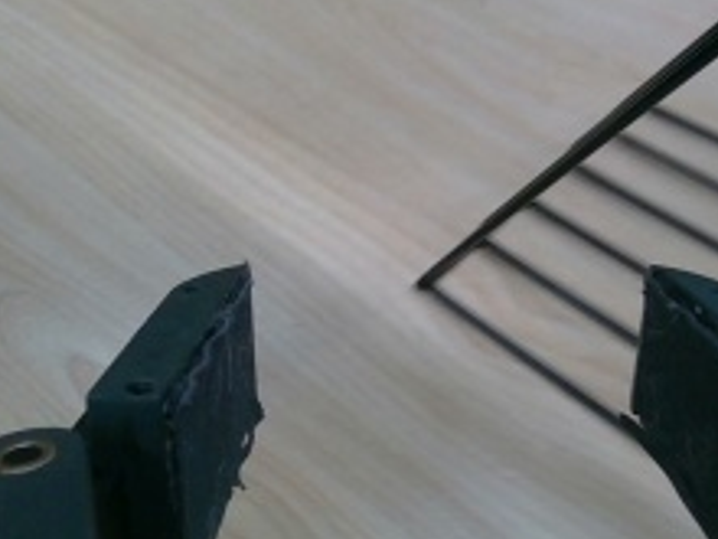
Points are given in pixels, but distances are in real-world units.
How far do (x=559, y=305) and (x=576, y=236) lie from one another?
0.036 meters

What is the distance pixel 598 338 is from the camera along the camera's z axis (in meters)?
0.247

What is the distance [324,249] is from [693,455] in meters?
0.199

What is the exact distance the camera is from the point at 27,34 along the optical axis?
14.73 inches

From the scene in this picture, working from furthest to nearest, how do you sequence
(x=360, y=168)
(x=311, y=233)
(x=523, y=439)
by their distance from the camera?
(x=360, y=168) > (x=311, y=233) > (x=523, y=439)

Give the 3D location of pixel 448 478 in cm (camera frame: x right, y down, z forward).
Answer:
(2.8, 6.4, 21.5)

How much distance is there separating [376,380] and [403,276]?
4.6 centimetres

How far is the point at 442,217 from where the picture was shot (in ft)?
0.939

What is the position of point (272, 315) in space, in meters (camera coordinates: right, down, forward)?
(-0.031, 0.016, 0.256)

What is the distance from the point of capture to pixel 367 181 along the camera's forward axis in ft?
0.983

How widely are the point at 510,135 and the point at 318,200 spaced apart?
0.095m

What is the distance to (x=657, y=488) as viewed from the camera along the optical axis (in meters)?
0.212

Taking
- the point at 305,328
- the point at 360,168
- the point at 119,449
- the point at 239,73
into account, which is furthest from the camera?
the point at 239,73

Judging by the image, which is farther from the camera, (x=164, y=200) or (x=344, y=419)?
(x=164, y=200)

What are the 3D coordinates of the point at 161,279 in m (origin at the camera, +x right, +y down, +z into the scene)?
(-0.073, 0.004, 0.267)

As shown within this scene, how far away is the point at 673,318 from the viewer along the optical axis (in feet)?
0.300

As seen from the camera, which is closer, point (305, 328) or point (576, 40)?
point (305, 328)

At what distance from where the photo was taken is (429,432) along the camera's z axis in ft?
0.738

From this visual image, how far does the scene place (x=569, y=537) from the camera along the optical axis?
0.667 feet

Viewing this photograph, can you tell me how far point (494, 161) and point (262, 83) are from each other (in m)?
0.120

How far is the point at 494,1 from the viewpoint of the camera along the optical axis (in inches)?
15.52

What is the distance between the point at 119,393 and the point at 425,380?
175 millimetres

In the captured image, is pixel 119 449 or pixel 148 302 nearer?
pixel 119 449
